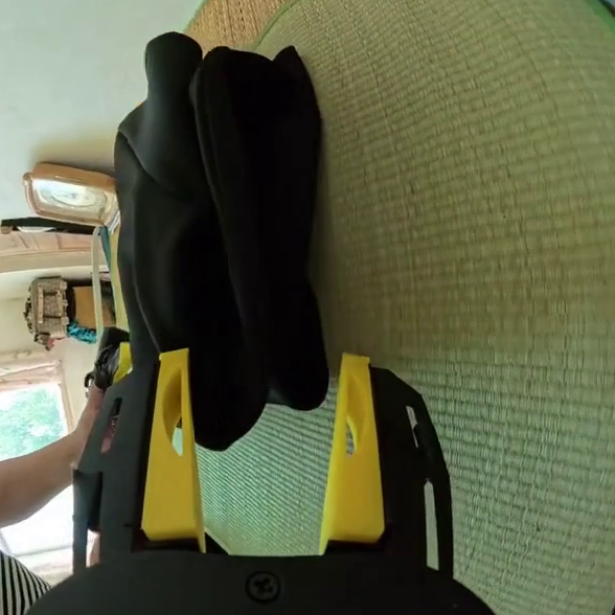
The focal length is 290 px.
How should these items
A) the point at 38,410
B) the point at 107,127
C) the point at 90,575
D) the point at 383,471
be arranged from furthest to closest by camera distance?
the point at 38,410 → the point at 107,127 → the point at 383,471 → the point at 90,575

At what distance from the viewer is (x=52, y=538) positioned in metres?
2.04

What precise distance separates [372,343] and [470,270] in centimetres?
7.3

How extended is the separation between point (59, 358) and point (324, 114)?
3413mm

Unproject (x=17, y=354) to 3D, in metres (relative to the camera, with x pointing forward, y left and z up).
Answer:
(2.032, 2.954, -0.334)

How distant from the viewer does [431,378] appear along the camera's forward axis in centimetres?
15.3

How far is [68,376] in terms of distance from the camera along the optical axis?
2.39m

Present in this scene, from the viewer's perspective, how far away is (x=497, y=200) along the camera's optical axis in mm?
126

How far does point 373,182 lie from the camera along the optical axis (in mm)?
176

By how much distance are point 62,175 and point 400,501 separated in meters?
1.09

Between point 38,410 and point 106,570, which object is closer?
point 106,570

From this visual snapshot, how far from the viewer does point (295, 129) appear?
7.38 inches

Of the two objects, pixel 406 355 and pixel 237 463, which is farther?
pixel 237 463

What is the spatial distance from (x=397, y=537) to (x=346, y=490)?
0.02 m

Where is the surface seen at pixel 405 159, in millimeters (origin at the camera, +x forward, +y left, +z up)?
(160, -58, 87)

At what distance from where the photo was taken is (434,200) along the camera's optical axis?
0.492 ft

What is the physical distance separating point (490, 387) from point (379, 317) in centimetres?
7.5

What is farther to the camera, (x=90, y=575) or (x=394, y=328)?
(x=394, y=328)

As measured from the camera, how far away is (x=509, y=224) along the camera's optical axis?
0.12m

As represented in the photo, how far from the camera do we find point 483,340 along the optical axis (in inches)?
5.24

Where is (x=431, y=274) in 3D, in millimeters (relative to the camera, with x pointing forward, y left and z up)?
(154, -67, 19)

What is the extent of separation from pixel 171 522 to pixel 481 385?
0.15 m

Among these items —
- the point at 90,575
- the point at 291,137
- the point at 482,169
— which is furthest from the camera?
the point at 291,137
